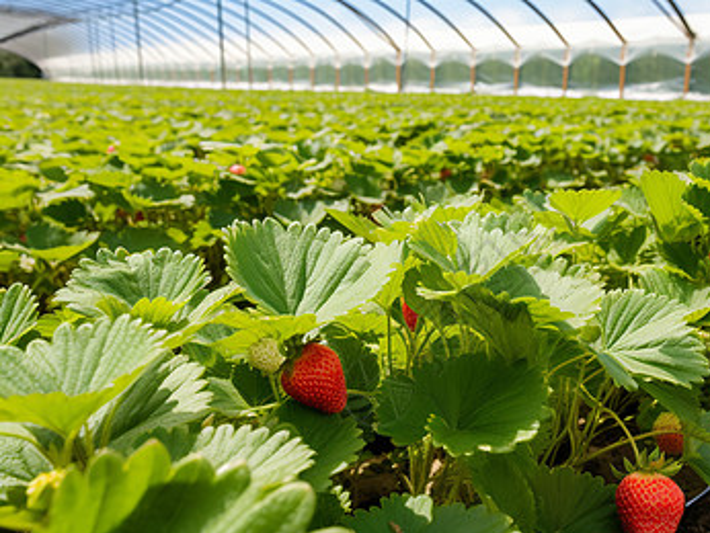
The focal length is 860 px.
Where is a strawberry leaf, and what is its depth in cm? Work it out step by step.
Pixel: (306, 269)
Edges: (226, 257), (386, 279)
Span in the image = √((386 - 226)² + (279 - 257)²) = 162 px
Actual span ≈ 7.0 cm
Distance from the camera = focal length · actual span / span in the image = 860 · 7.0 / 162 = 37.2 cm
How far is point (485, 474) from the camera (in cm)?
38.4
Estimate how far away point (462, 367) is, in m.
0.37
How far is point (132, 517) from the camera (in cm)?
23.9
